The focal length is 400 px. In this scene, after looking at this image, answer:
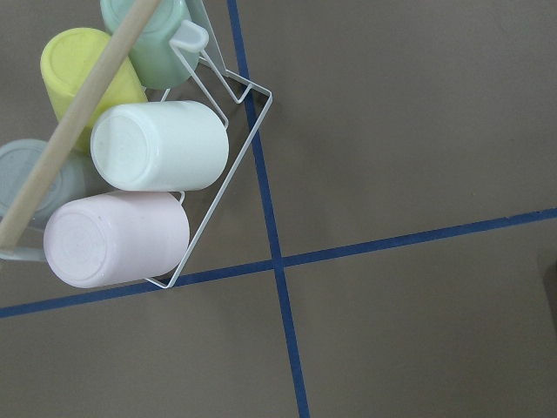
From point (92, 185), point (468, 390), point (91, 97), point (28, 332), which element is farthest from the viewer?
point (28, 332)

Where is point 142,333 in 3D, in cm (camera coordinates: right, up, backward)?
(-13.7, -12.3, -40.6)

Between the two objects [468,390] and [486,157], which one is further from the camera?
[486,157]

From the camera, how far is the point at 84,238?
0.26 meters

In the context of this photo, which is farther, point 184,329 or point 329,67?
point 329,67

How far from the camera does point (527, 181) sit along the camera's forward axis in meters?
0.41

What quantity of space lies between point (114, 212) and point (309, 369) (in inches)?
9.60

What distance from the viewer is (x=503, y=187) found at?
0.41m

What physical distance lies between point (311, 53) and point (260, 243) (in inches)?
8.28

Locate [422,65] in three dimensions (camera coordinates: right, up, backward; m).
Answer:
(0.152, 0.154, -0.428)

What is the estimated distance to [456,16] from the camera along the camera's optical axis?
17.05 inches

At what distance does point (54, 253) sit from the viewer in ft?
0.86

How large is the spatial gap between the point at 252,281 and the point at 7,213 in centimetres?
22.3

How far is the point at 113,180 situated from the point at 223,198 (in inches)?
6.15

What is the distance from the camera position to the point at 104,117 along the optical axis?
269mm

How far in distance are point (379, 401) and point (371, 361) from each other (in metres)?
0.04

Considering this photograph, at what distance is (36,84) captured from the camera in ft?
1.46

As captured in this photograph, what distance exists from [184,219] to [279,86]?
0.19 meters

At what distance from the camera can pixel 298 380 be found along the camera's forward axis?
0.39m

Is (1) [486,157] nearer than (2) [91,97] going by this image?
No

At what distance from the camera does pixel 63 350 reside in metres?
0.41

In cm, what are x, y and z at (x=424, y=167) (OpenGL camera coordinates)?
(14.8, 4.5, -41.4)

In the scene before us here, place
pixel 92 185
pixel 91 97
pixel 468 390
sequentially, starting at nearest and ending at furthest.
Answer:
pixel 91 97, pixel 92 185, pixel 468 390
